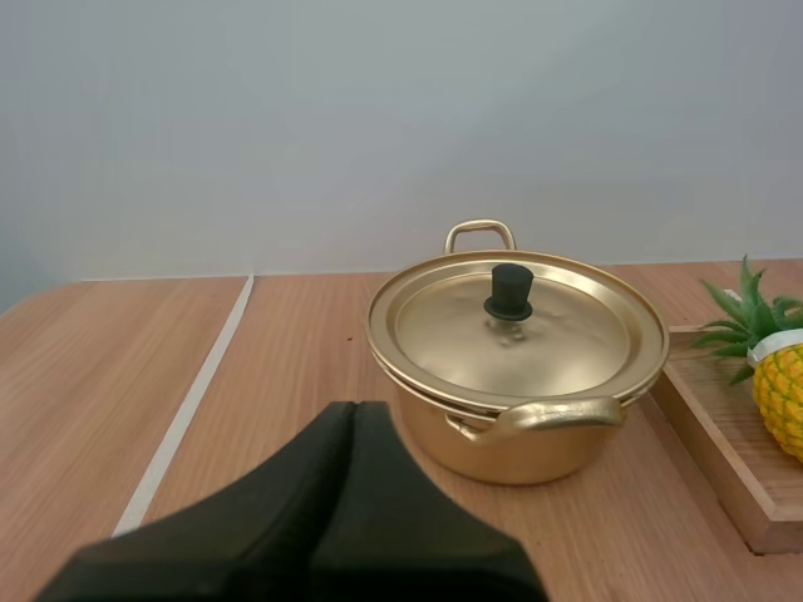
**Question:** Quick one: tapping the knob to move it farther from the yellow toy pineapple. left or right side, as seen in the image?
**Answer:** right

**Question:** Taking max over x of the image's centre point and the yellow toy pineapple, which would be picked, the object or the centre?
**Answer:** the object

